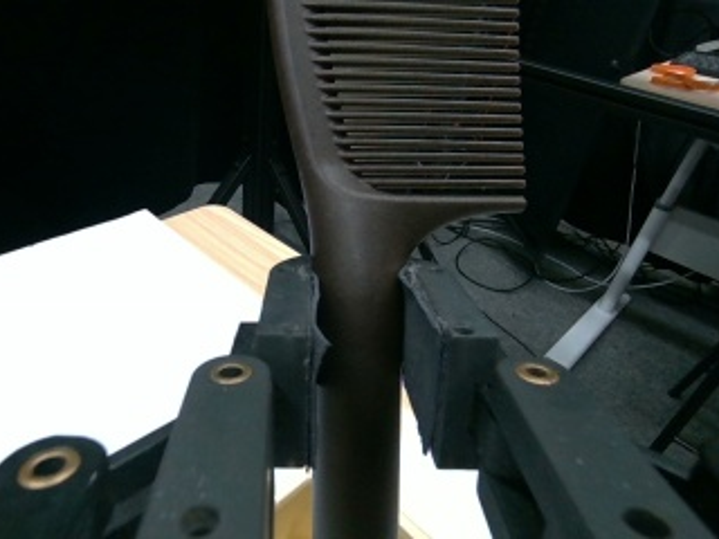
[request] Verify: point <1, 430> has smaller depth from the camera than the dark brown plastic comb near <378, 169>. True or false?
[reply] False
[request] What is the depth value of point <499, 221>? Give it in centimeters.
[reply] Roughly 184.8 centimeters.
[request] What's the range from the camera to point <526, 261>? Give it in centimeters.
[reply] Around 171.8 centimeters.
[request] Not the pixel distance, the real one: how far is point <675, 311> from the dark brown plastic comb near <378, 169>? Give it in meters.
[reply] My estimate is 1.824 meters.
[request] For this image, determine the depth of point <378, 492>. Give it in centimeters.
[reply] Looks like 9.2 centimeters.
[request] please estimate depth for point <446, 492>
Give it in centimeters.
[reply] It's roughly 30.3 centimeters from the lens.
